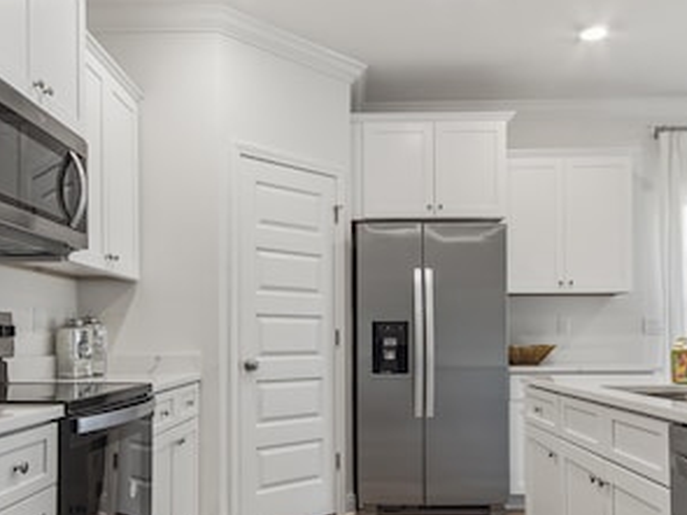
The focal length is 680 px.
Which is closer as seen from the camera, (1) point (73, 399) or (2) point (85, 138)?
(1) point (73, 399)

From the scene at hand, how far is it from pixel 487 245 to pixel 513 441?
1186 mm

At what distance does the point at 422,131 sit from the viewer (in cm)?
436

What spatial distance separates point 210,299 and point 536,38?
94.0 inches

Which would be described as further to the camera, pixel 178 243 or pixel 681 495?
pixel 178 243

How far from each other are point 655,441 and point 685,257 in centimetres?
353

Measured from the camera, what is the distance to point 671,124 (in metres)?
5.07

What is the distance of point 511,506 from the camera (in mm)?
4095

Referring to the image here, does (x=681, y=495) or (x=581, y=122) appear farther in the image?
(x=581, y=122)

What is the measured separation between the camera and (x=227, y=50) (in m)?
3.67

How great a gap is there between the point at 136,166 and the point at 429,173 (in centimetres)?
180

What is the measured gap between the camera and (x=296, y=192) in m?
3.88

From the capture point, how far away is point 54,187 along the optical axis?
231 cm

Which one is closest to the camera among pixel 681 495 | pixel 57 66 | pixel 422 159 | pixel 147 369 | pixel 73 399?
pixel 681 495

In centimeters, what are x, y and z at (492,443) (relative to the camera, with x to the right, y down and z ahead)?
(88, 110, 390)

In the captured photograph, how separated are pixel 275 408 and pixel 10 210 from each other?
197 cm

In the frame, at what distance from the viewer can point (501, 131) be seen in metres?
4.37

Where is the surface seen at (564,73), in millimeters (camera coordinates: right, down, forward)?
(1456, -1195, 4585)

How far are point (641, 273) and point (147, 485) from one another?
12.7 ft

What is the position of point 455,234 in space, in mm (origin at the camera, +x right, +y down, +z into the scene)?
(666, -128, 4069)

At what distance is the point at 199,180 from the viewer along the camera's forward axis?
3533 millimetres

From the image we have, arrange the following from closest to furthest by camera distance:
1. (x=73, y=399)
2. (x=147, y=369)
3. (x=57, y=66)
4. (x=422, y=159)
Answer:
(x=73, y=399) → (x=57, y=66) → (x=147, y=369) → (x=422, y=159)

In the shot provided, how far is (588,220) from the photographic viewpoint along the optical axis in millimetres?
4584
